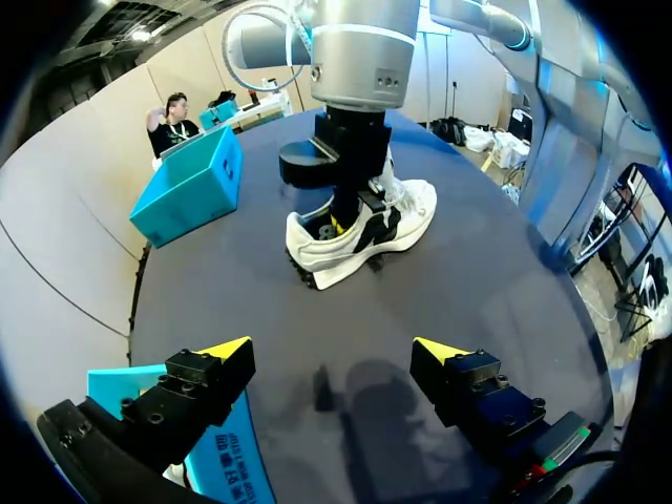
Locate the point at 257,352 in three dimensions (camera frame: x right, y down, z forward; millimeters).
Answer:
(-117, 146, 306)

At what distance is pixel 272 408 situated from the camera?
0.827 feet

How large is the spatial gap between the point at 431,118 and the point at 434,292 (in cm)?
255.3

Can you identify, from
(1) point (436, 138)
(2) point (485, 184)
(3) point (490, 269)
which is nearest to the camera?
(3) point (490, 269)

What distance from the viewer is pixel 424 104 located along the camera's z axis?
1.872 meters

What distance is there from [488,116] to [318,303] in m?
3.094

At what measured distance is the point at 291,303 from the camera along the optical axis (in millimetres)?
347

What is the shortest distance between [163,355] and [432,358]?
1.568ft

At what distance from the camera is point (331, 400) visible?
0.826 ft

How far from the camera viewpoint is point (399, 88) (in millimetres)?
149

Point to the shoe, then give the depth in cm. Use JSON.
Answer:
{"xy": [403, 210], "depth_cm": 34.0}

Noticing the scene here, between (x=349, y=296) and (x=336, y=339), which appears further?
(x=349, y=296)

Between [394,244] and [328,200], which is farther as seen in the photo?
[328,200]

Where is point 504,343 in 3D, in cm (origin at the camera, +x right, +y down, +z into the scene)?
(25.5, 12.9, 24.1)

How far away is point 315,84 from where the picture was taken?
0.159m

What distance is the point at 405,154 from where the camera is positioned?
0.541 metres

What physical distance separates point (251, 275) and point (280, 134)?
649 millimetres

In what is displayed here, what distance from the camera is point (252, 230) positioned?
1.520 feet
